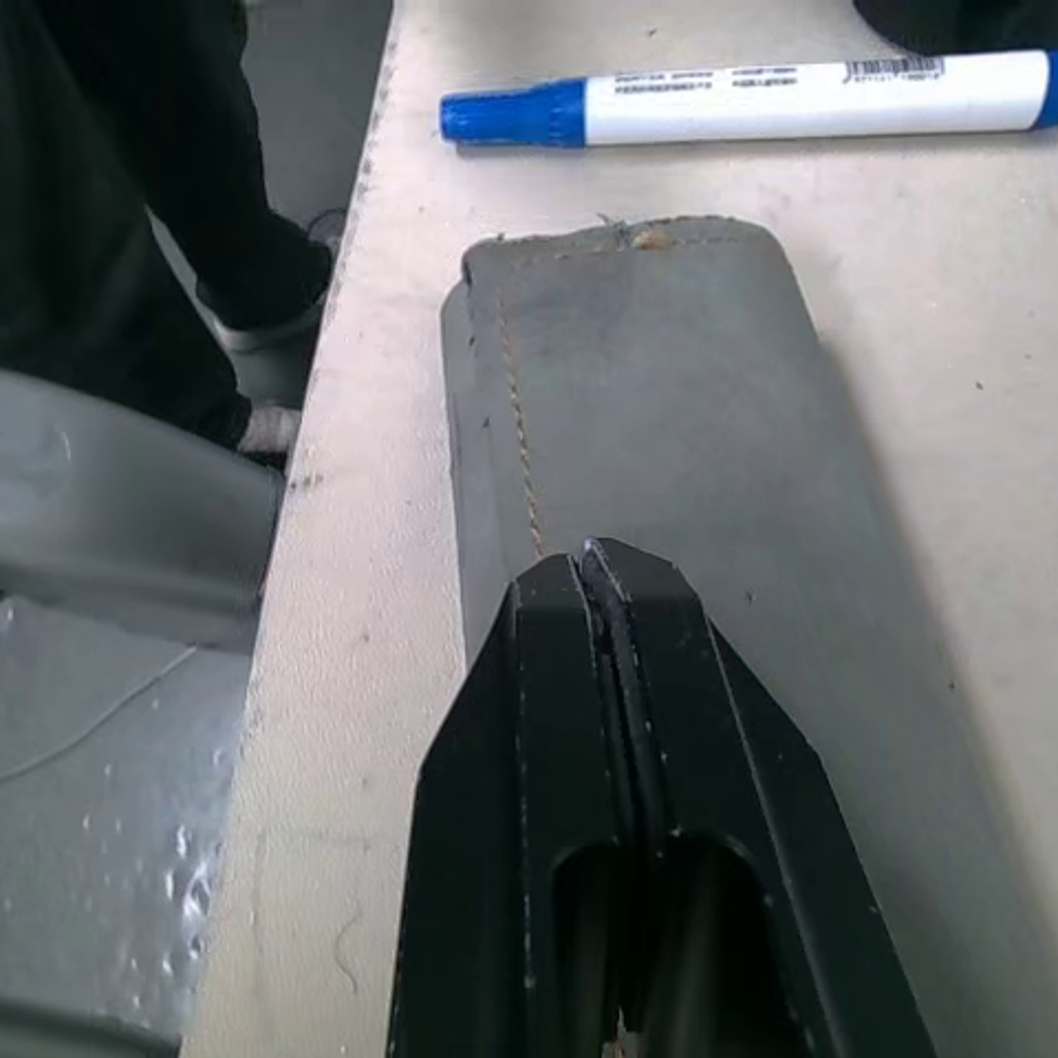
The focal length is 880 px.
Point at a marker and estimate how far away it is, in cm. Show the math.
Location: (1010, 89)
Edges: (762, 66), (765, 138)
Size in the image = √((765 - 762)² + (138 - 66)²) = 72 px
Actual size ≈ 1.4 cm
Distance from the camera = focal length × actual size / size in the image = 880 × 1.4 / 72 = 17.1 cm
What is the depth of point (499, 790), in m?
0.062
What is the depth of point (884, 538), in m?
0.116
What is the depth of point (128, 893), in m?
0.930
